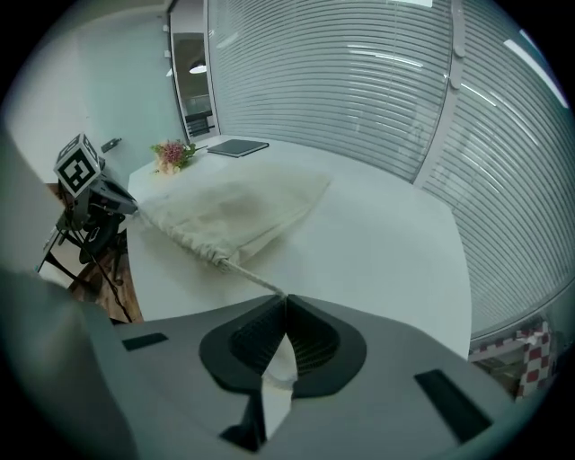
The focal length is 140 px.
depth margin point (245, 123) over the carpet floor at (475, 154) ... can't see any carpet floor
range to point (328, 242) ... 17.9cm
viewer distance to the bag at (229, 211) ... 19.8cm
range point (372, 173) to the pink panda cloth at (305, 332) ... pink panda cloth not visible
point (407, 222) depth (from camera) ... 20.9cm
